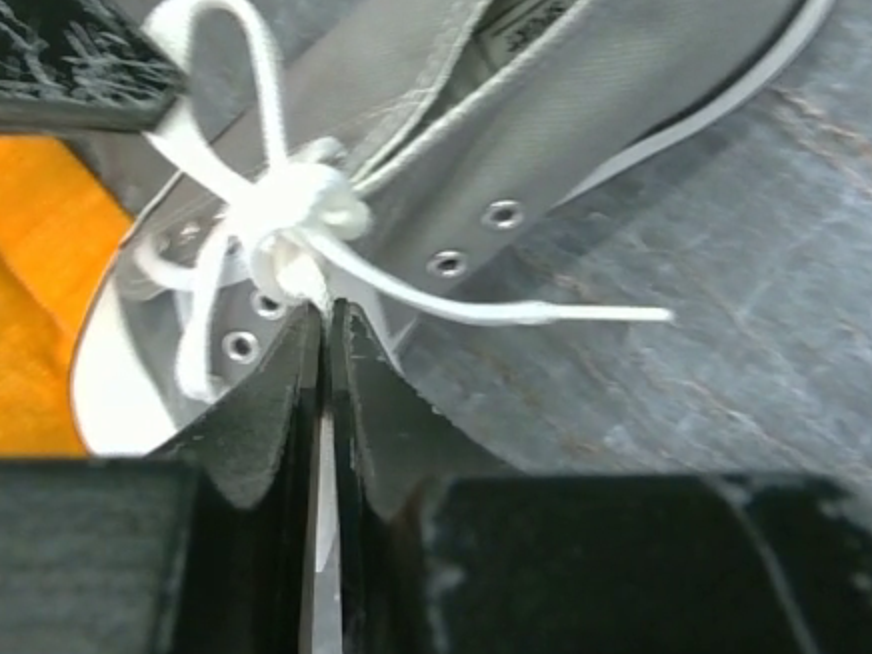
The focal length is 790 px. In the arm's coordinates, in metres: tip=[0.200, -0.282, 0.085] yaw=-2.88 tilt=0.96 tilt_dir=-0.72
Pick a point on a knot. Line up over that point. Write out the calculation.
Knot: pixel (301, 199)
Where the gripper would land: (417, 292)
Offset right in the picture ≈ -0.001 m
Offset up in the picture ≈ 0.023 m
Picture right, in the arm's axes = (cos(yaw), sin(yaw)) = (cos(-2.88), sin(-2.88)) = (-0.966, -0.259)
Picture up, in the arm's axes = (-sin(yaw), cos(yaw)) = (0.259, -0.966)
Move = offset right * picture right + offset up * picture up = -0.001 * (-0.966, -0.259) + 0.023 * (0.259, -0.966) = (0.007, -0.022) m
Goal = tip + move = (0.200, -0.282) + (0.007, -0.022) = (0.207, -0.304) m
Distance to move = sqrt(0.007^2 + (-0.022)^2) = 0.023 m
Lined up already (within 0.02 m)? 0.023 >= 0.02, so no
